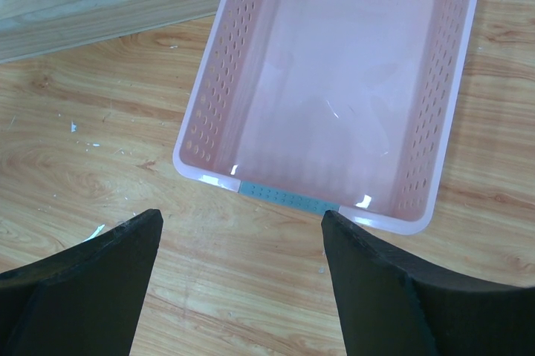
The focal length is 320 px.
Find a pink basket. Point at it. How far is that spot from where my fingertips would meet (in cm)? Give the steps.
Where the fingertips would meet: pixel (241, 218), depth ~ 14.9 cm
Pink basket: pixel (316, 122), depth ~ 33.9 cm
Ahead = object depth - fingertip depth = 33.9 - 14.9 = 19.0 cm
Right of the fingertips ~ 7.2 cm
Down from the fingertips ~ -7.6 cm
Straight-line distance = sqrt(ahead**2 + right**2 + down**2) = sqrt(19.0**2 + 7.2**2 + (-7.6)**2) = 21.7 cm
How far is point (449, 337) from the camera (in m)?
0.057
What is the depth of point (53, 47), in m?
0.409
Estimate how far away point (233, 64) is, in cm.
33.5
